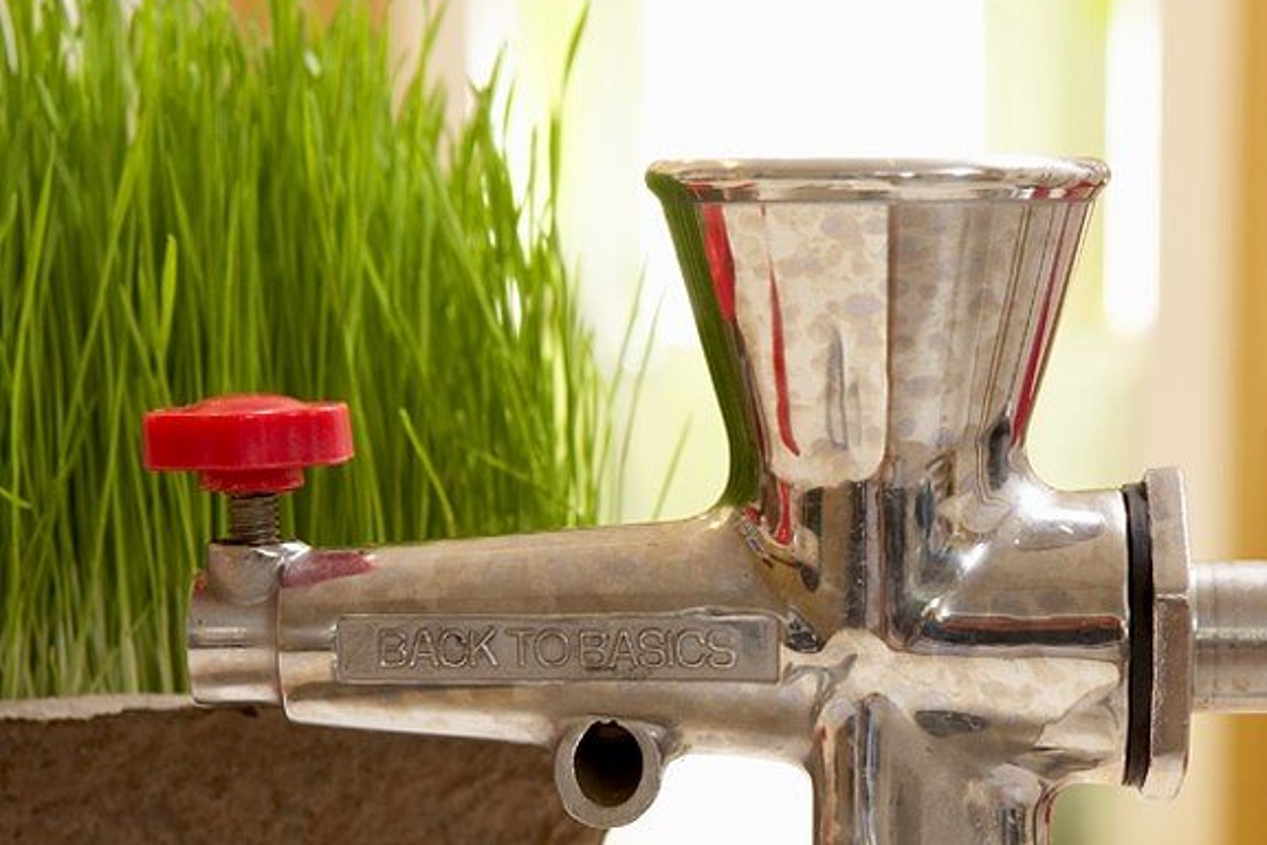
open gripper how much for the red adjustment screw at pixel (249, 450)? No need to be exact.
4 cm wide.
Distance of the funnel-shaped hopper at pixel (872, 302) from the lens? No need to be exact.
Roughly 73 cm from the viewpoint.
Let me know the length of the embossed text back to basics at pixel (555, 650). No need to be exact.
Approximately 8 cm.
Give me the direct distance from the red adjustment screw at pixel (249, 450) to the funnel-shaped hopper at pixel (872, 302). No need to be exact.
~11 cm
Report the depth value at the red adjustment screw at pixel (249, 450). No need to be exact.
I'd say 75 cm.
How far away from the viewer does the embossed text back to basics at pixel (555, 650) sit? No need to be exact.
Looks like 76 cm.
